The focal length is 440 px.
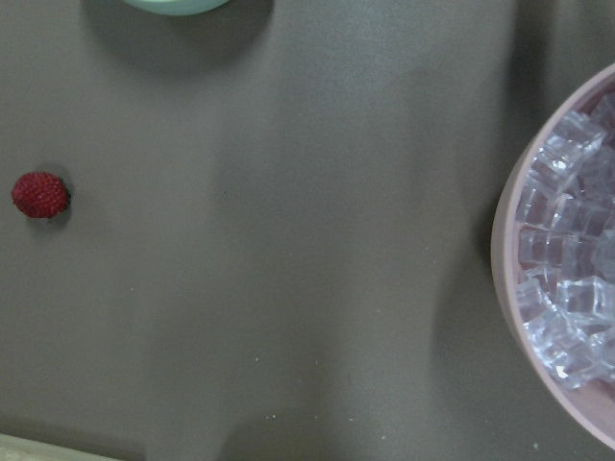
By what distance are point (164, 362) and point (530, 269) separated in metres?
0.242

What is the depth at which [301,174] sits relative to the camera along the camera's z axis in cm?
29.8

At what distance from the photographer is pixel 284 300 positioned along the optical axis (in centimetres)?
29.7

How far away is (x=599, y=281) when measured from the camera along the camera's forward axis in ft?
0.778

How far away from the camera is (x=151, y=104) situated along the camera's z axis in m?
0.305

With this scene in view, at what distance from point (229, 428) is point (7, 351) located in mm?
164

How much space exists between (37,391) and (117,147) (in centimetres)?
17.7

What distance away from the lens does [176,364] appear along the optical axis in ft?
0.986

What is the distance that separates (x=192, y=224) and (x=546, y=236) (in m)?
0.223

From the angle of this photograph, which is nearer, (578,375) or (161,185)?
(578,375)

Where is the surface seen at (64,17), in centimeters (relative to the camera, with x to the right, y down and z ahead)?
(-17.1, -14.8, 30.9)

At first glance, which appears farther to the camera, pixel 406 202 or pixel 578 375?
pixel 406 202

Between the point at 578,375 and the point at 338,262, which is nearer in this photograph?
the point at 578,375

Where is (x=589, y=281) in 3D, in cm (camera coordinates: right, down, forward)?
(15.1, 2.8, 23.8)

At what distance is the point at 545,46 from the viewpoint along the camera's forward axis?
291mm

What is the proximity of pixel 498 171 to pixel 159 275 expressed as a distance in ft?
0.775

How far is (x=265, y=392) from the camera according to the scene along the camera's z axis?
0.297 meters

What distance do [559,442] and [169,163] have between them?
12.42 inches

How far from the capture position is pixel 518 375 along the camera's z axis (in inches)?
11.32

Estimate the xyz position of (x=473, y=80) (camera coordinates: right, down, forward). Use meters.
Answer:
(0.108, -0.098, 0.293)

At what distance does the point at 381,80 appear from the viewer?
0.296 meters
